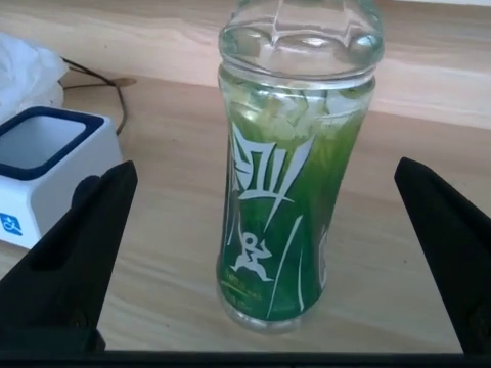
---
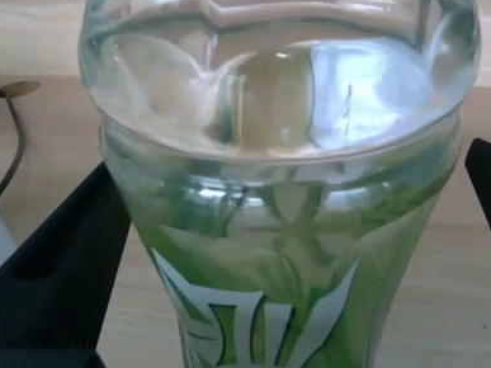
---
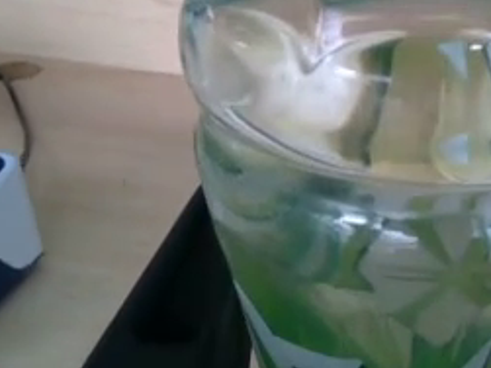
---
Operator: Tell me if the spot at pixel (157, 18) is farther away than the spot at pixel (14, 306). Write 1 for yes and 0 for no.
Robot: 1
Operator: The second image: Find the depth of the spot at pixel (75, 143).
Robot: 36.6 centimeters
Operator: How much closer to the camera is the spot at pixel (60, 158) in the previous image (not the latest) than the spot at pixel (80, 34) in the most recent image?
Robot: 29.4 centimeters
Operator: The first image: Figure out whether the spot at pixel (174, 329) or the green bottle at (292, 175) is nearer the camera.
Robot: The green bottle at (292, 175)
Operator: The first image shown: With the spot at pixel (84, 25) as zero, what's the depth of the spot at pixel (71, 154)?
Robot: -33.0 centimeters
